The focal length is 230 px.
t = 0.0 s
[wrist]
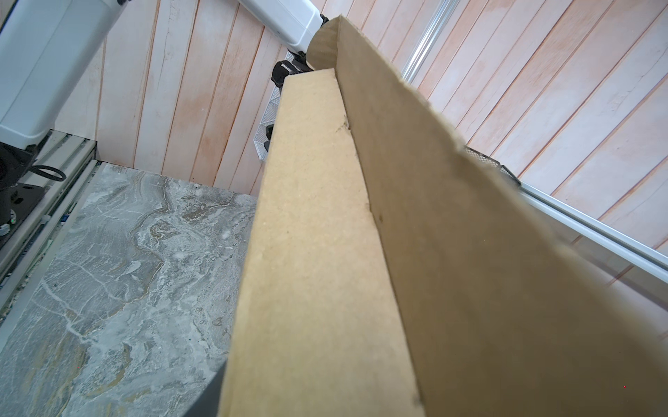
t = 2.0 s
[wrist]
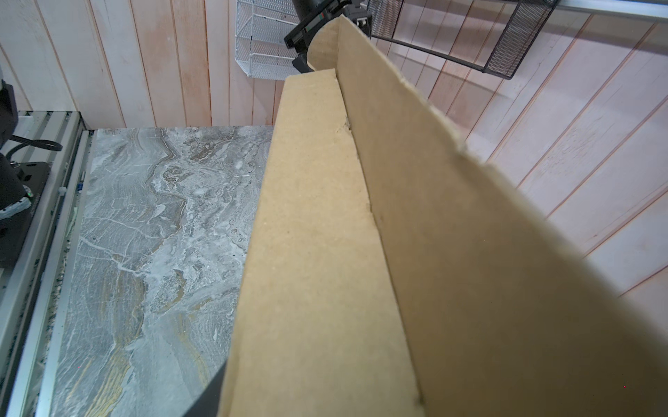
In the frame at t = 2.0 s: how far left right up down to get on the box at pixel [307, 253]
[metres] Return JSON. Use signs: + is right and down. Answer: {"right_m": -0.002, "down_m": -0.038}
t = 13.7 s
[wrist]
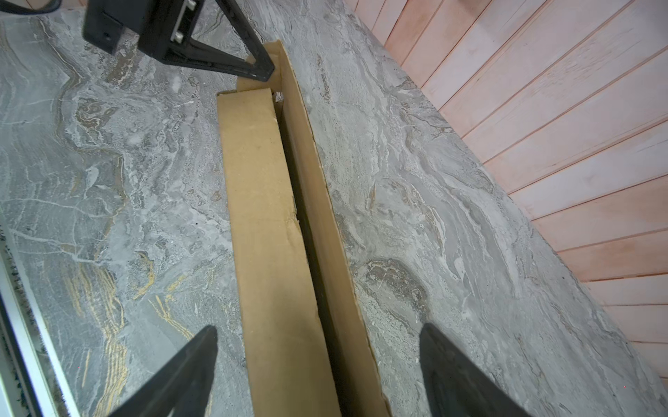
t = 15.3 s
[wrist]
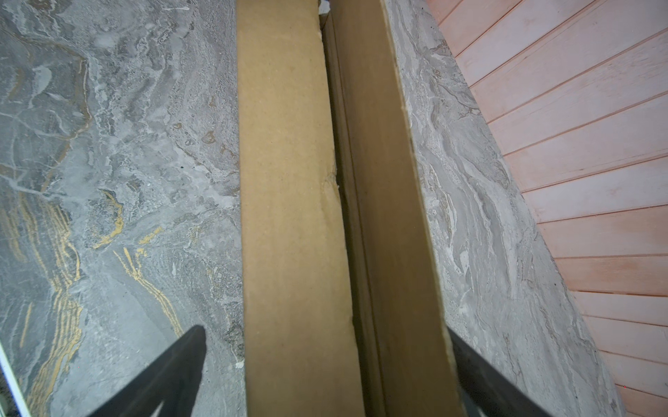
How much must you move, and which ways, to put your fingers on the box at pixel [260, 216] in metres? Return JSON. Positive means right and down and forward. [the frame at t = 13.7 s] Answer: {"right_m": -0.039, "down_m": -0.004, "forward_m": 0.085}
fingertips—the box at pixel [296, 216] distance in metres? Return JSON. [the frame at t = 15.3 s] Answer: {"value_m": 0.048}
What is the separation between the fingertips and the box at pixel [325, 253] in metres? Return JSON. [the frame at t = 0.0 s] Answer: {"value_m": 0.039}
